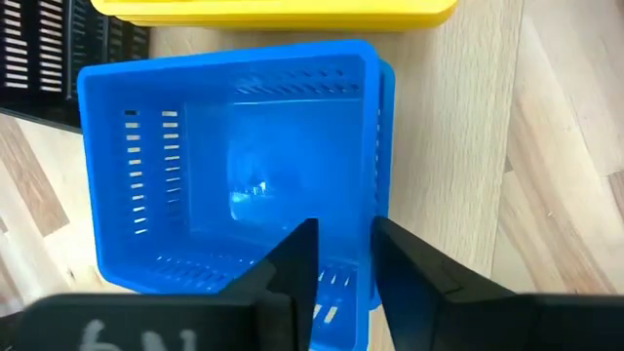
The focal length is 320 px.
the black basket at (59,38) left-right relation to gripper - Left
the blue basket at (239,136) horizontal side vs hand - Left
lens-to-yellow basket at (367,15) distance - 0.112 metres
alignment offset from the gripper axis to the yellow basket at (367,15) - 0.008 metres to the right; 0.071 metres up
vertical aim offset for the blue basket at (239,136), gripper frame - 0.008 metres up
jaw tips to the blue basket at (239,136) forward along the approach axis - 0.107 metres
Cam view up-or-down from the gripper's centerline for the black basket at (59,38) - Up
